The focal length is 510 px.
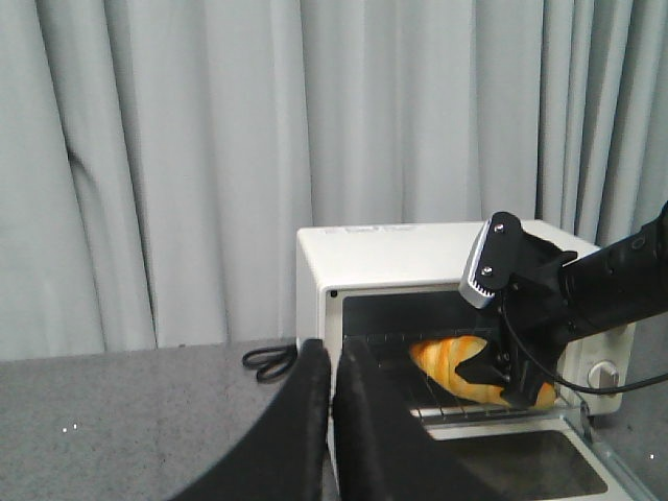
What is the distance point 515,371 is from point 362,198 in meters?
0.42

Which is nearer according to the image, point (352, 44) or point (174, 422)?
point (174, 422)

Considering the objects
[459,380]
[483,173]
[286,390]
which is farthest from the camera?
[483,173]

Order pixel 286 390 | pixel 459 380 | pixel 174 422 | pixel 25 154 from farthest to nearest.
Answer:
pixel 25 154 → pixel 174 422 → pixel 459 380 → pixel 286 390

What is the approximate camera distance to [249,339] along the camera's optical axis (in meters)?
0.82

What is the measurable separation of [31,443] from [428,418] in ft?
1.44

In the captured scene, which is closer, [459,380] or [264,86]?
[459,380]

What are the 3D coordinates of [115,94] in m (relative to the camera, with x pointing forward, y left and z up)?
(0.678, 0.287, 0.177)

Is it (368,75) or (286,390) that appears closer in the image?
(286,390)

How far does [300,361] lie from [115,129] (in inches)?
26.44

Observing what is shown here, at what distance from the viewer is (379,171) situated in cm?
78.5

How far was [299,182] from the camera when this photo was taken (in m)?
0.75

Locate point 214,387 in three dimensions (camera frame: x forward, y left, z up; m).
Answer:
(0.683, 0.159, -0.209)

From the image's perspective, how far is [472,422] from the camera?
22.12 inches

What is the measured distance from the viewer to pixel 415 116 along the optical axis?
78.2 cm

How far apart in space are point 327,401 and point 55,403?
2.244ft

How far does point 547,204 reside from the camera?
860mm

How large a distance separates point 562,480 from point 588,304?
217 mm

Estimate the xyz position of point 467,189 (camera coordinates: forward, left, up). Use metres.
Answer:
(0.798, -0.205, 0.062)

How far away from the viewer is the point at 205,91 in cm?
70.8

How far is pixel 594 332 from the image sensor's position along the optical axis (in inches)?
15.71

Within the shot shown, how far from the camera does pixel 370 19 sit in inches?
27.83

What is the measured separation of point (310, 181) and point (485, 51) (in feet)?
1.08
